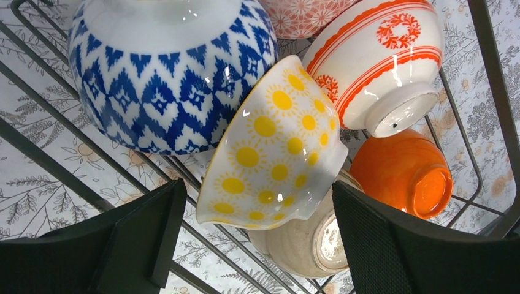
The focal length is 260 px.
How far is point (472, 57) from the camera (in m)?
0.355
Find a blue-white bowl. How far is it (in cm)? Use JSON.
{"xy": [165, 73], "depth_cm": 10.7}
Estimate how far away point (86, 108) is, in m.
0.130
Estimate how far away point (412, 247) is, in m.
0.069
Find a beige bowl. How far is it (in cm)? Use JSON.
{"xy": [306, 242], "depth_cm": 20.0}
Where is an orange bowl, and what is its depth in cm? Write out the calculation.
Position in the image: (405, 174)
Endpoints: (360, 149), (452, 191)
Apparent size = √((452 − 360)² + (191 − 149)²) = 101 px
Real size ≈ 10.5 cm
Distance from the camera = focal length × real size ÷ apparent size = 260 × 10.5 ÷ 101 = 27.0 cm
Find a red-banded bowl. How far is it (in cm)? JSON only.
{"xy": [380, 61], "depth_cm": 16.0}
